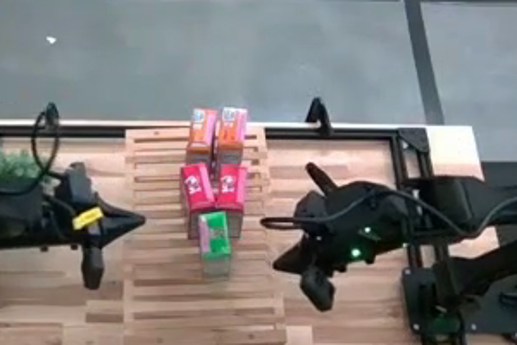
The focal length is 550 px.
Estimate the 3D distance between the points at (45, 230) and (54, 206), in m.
0.035
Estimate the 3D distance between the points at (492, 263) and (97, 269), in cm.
60.8
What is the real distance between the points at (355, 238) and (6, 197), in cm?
43.0
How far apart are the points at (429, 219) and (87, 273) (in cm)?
41.9
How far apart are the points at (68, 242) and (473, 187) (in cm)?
50.7
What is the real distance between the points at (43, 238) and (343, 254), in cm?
39.1
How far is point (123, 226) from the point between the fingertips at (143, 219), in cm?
3.9
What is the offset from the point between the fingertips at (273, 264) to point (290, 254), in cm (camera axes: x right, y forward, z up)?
1.9, -3.1, 1.7
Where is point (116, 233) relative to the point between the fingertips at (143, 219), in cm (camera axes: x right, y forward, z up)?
-3.8, -1.5, -1.9
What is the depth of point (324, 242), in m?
0.713
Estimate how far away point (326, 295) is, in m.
0.686
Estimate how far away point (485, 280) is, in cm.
86.5
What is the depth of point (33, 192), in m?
0.645
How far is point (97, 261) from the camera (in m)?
0.694
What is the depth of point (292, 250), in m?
0.782
